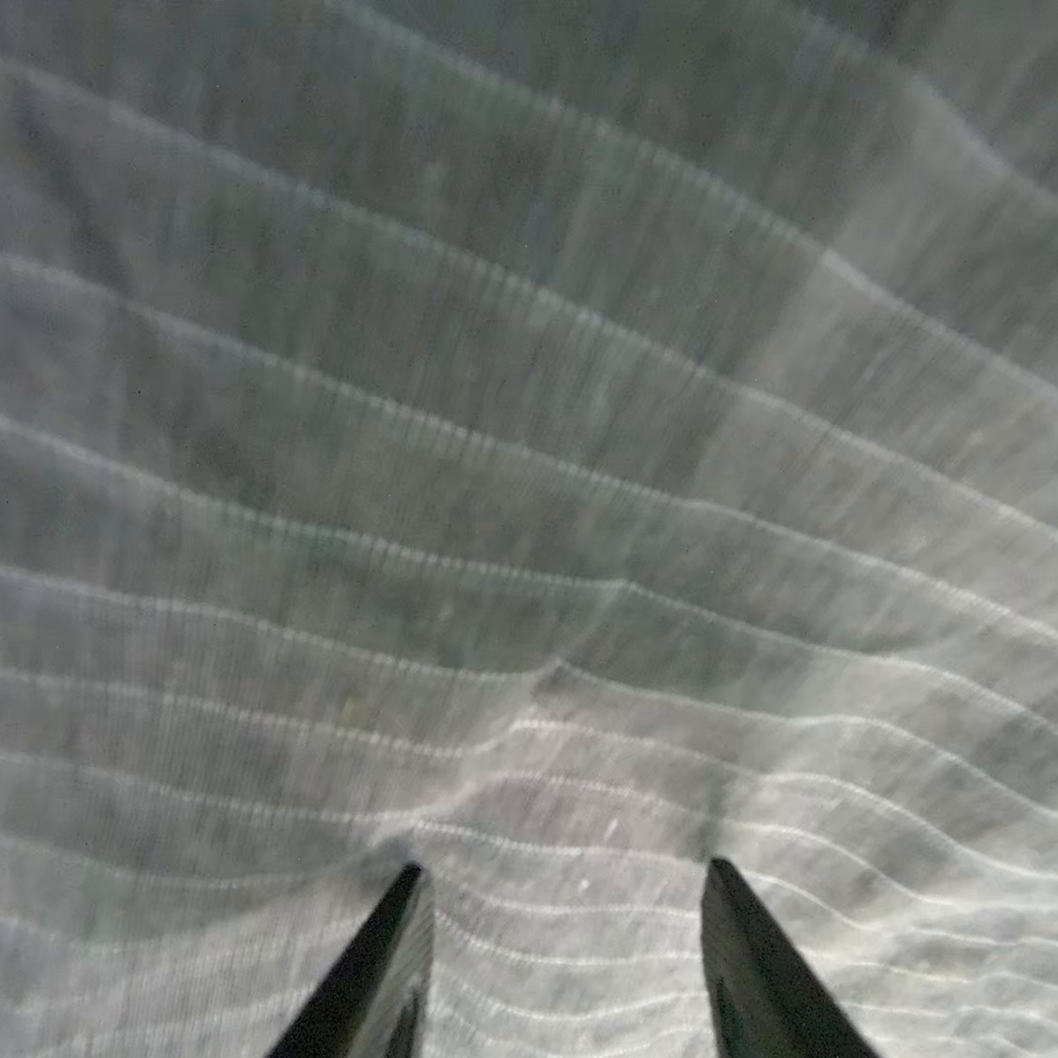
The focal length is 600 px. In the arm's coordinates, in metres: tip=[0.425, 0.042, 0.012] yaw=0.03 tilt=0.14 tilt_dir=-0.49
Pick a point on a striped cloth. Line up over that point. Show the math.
Striped cloth: at (558, 447)
Spot straight below the gripper: (561, 859)
Error right in the image ≈ 0.000 m
Error up in the image ≈ 0.068 m
Image right, in the arm's axes = (cos(yaw), sin(yaw)) = (cos(0.03), sin(0.03)) = (1.000, 0.030)
Image up, in the arm's axes = (-sin(yaw), cos(yaw)) = (-0.030, 1.000)
Move = error right × image right + error up × image up = 0.000 × (1.000, 0.030) + 0.068 × (-0.030, 1.000) = (-0.002, 0.068) m
Target = tip + move = (0.425, 0.042) + (-0.002, 0.068) = (0.423, 0.110) m
Distance to move = √((-0.002)² + 0.068²) = 0.068 m
Lined up before the move (within 0.02 m)? 0.068 ≥ 0.02, so no
